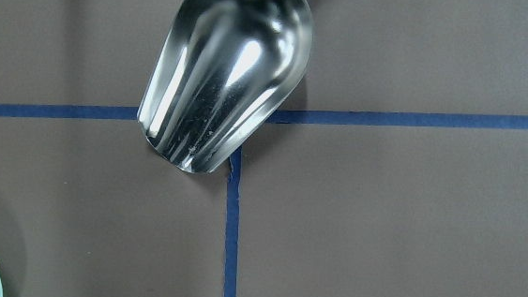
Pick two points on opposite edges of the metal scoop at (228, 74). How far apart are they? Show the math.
True size ≈ 9.3 cm
Edge pixels: (163, 48), (285, 98)
Size in pixels = √((285 - 163)² + (98 - 48)²) = 132 px
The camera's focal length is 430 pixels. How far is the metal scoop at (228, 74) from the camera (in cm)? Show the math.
Distance from the camera = focal length × true size / size in pixels = 430 × 9.3 / 132 = 30.3 cm
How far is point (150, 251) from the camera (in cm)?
34.3
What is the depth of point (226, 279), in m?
0.341
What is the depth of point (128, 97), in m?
0.341
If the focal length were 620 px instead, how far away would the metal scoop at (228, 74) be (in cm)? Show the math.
Distance from the camera = focal length × true size / size in pixels = 620 × 9.3 / 132 = 43.7 cm
